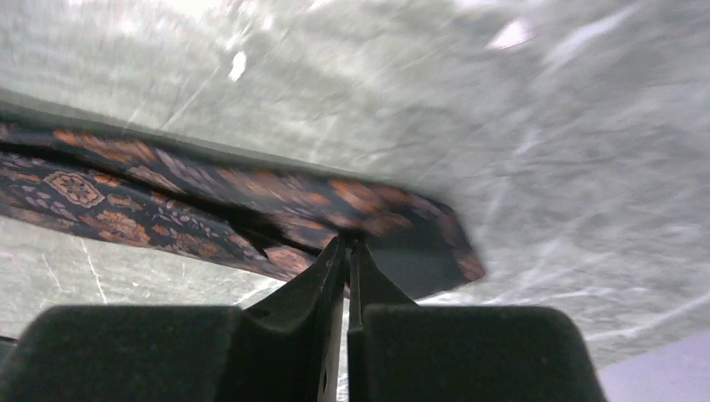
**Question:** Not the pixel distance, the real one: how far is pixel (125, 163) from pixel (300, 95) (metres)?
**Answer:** About 0.071 meters.

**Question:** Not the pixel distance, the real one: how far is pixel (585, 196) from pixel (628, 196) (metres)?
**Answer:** About 0.015 meters.

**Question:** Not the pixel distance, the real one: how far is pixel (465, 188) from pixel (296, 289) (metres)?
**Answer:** About 0.072 meters.

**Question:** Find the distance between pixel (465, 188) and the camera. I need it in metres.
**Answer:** About 0.131 meters.

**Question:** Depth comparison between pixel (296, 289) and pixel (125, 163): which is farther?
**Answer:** Pixel (125, 163).

